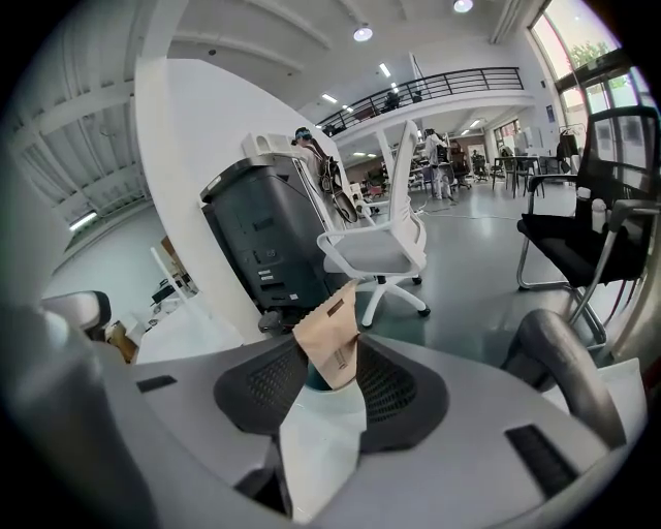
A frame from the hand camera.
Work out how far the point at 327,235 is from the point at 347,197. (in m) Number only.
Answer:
1.50
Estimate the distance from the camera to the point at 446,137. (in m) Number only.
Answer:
3.06
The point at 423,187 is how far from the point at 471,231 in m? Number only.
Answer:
3.33
